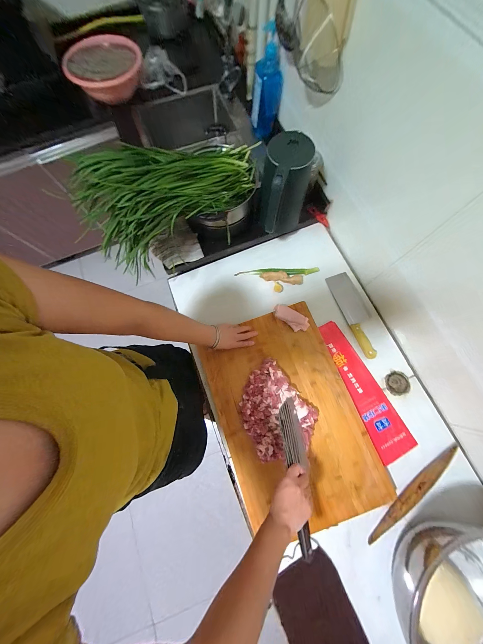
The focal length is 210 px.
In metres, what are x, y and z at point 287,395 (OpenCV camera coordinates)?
(0.124, 0.201, 0.578)

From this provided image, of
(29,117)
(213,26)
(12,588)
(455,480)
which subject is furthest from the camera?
(29,117)

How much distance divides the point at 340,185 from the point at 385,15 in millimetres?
483

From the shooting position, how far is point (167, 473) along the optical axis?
22.26 inches

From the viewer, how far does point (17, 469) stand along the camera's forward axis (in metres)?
0.176

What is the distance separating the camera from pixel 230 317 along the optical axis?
0.819 meters

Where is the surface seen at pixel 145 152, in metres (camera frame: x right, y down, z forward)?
(-0.243, -0.427, 0.536)

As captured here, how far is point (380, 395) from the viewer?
0.618 metres

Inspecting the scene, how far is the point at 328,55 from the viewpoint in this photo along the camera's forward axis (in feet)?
1.561

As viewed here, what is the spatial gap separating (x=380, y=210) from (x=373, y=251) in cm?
18.9

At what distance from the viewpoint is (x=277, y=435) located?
56.1 cm

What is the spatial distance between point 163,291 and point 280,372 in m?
0.516

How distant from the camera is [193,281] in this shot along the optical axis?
76.9cm

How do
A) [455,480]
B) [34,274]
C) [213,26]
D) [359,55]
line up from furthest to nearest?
[213,26] > [455,480] > [359,55] > [34,274]

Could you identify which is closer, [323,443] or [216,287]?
[323,443]

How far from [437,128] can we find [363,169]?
214 millimetres

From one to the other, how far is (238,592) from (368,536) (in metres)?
0.436

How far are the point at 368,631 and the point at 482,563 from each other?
1.076 feet

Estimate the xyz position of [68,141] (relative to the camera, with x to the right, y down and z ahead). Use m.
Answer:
(-0.777, -0.810, 0.951)

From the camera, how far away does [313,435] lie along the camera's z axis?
58.2 centimetres

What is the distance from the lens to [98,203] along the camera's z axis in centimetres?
49.4

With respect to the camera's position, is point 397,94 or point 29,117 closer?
point 397,94

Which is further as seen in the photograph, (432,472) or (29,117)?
(29,117)
